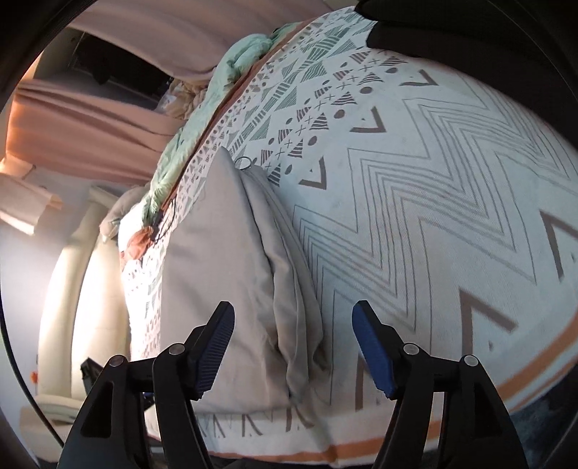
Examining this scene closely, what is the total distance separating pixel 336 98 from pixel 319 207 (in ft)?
0.521

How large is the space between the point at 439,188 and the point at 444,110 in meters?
0.078

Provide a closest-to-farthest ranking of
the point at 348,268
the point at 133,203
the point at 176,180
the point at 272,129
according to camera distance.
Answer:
1. the point at 348,268
2. the point at 272,129
3. the point at 176,180
4. the point at 133,203

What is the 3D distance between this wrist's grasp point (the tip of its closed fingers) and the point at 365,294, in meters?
0.052

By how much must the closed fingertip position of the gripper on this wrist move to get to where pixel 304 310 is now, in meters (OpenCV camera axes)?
(0.008, 0.006, 0.028)

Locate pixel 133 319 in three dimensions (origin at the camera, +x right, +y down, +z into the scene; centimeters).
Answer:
(-81.2, 34.7, 89.9)

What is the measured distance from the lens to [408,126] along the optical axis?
0.484 feet

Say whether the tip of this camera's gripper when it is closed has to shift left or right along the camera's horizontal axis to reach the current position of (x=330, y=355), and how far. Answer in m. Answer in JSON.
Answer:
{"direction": "right", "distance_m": 0.027}

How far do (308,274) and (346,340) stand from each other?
62 mm

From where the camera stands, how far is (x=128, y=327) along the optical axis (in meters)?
1.042

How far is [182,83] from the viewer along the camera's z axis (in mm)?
1011

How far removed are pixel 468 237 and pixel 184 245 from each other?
1.205 ft

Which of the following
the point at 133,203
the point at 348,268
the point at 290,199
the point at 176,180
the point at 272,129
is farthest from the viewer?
the point at 133,203

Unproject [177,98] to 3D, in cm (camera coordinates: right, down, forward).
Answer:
(-72.6, -97.5, 103.5)

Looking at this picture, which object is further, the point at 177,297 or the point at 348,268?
the point at 177,297

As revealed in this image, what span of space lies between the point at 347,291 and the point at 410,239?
0.057m

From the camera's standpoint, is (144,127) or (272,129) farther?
(144,127)

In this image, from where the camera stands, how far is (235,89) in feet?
2.412

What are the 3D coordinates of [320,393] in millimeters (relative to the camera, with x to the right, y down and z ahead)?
(22, 107, 144)

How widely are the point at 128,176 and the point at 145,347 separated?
59.71 inches

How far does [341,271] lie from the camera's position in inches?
6.49

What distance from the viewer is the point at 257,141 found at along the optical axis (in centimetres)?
36.9

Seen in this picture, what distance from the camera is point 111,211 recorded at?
121.1 centimetres

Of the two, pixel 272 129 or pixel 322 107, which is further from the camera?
pixel 272 129

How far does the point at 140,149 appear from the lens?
4.041 feet

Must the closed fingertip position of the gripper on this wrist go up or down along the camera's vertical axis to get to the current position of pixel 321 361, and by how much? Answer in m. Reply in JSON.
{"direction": "down", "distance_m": 0.047}

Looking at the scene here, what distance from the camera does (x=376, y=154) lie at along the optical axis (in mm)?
167
